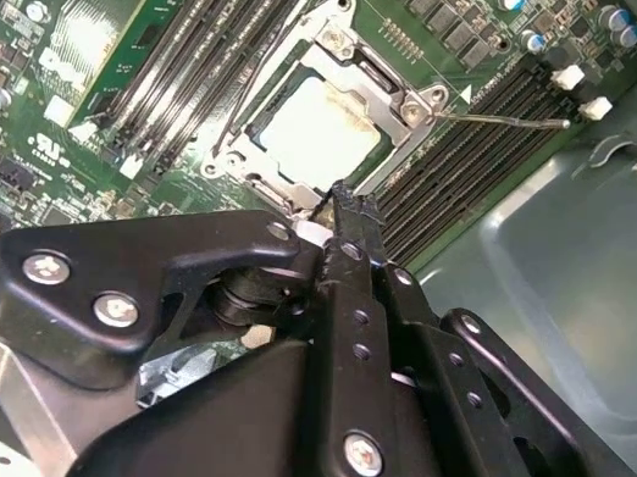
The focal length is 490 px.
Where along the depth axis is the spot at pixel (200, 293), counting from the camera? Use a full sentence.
The spot at pixel (200, 293) has a depth from the camera of 98 mm.
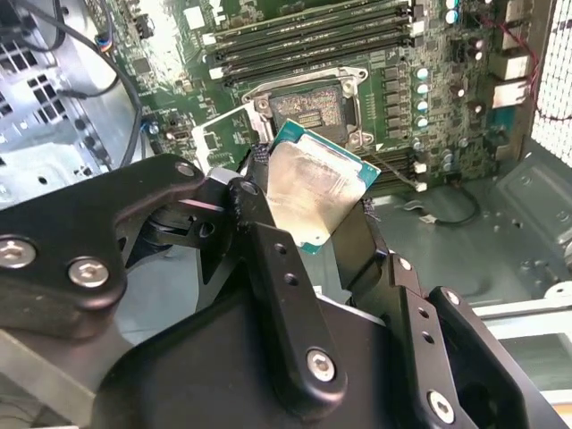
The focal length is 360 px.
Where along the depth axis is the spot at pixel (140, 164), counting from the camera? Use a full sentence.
The spot at pixel (140, 164) has a depth from the camera of 95 mm.
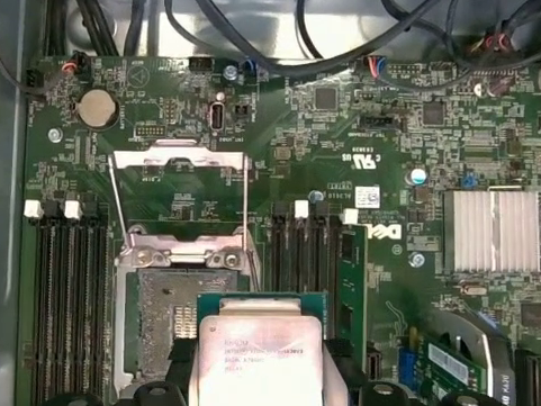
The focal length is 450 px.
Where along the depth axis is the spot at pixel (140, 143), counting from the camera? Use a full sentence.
The spot at pixel (140, 143) has a depth from the camera of 235 mm.
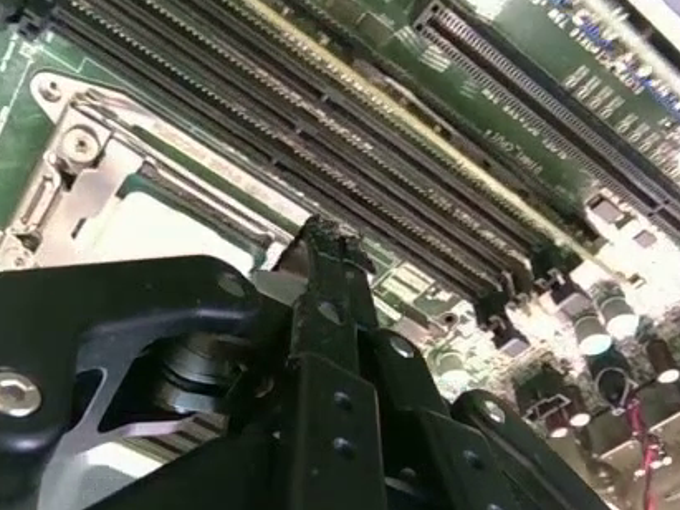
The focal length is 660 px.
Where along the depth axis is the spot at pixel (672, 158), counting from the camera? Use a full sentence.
The spot at pixel (672, 158) has a depth from the camera of 166 mm.
